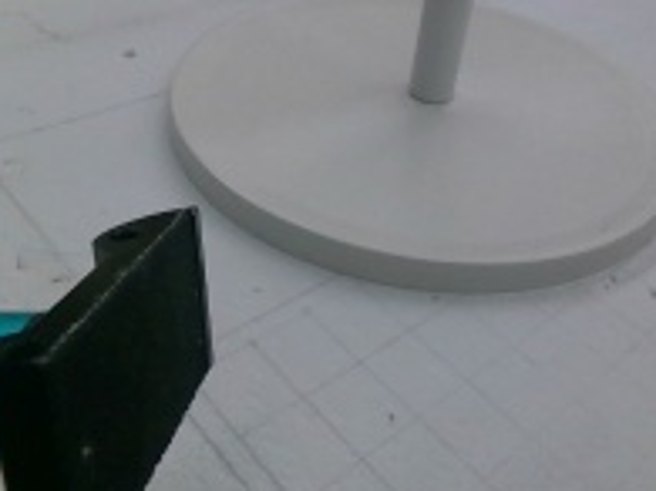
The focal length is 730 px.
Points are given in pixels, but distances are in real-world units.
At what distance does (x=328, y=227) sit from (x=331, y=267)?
0.51 inches

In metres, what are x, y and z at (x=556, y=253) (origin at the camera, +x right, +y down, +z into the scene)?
(0.074, 0.003, 0.231)

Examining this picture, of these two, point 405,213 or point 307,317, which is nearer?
point 307,317

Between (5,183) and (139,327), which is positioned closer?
(139,327)

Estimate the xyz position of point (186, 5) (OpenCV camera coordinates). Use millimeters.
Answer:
(-71, -123, 379)

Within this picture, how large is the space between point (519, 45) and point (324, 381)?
0.718 feet

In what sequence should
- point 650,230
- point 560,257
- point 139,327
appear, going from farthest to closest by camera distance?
point 650,230 → point 560,257 → point 139,327

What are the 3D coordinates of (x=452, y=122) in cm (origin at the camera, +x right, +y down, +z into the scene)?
(5.0, -4.9, 28.7)

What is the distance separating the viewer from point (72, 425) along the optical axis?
0.248 feet

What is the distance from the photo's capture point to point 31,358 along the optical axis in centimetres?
7.2

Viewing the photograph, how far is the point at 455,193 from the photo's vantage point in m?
0.251

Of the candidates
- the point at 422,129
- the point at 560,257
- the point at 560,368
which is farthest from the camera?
the point at 422,129

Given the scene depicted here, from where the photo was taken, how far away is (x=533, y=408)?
19.7 cm

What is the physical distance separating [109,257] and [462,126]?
21.2 centimetres

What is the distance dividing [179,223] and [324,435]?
0.100 m

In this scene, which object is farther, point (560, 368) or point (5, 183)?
point (5, 183)

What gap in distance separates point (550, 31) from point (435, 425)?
24.5 centimetres

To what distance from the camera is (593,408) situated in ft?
0.650

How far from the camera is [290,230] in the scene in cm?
23.6

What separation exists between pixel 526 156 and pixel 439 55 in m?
0.053

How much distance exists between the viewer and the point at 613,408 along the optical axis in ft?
0.650

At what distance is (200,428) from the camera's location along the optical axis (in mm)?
189

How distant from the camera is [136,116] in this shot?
29.8cm
